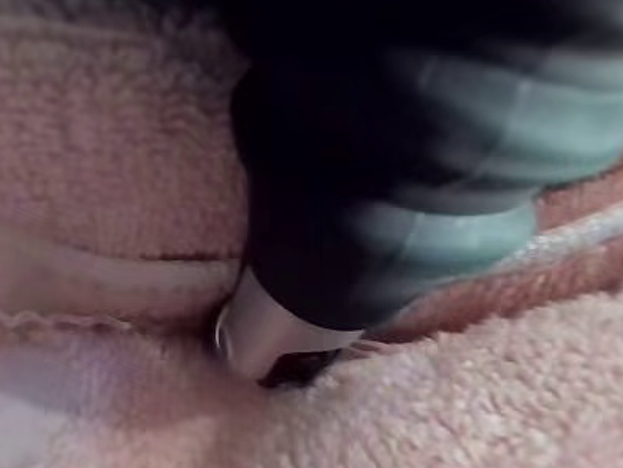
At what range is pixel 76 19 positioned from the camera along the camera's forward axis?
0.064m

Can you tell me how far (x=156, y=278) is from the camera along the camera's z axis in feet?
0.245

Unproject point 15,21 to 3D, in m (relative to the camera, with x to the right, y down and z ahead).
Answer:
(-0.041, -0.029, 0.062)

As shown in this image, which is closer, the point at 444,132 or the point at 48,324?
the point at 444,132

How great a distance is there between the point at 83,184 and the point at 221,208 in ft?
0.070

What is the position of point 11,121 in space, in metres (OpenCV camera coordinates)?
(-0.044, -0.017, 0.066)

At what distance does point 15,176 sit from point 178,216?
26 mm

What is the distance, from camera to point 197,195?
73mm

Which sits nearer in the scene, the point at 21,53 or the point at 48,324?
the point at 21,53

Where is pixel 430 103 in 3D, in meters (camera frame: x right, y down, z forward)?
(0.015, -0.017, 0.065)

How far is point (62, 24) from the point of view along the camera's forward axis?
2.51 inches

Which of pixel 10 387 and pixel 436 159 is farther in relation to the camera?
pixel 10 387

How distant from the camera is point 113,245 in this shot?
7.5cm

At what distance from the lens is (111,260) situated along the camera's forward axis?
0.251 ft

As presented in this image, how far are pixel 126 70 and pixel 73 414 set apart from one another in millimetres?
63

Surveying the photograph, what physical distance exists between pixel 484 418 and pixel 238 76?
6.2cm

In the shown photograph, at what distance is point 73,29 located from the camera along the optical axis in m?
0.064

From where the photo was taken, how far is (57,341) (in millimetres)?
93

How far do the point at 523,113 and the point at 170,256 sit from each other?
53 mm

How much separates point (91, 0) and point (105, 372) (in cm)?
6.4

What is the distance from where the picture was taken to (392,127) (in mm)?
66
